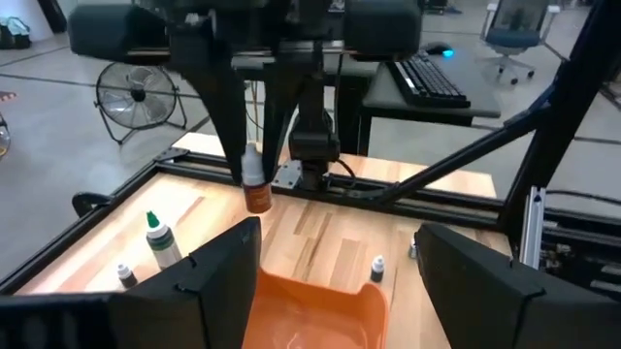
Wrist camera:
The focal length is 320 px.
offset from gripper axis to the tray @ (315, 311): left: 8mm; down: 264mm
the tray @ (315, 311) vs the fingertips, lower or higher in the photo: lower
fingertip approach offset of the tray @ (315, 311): 243mm
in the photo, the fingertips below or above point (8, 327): above
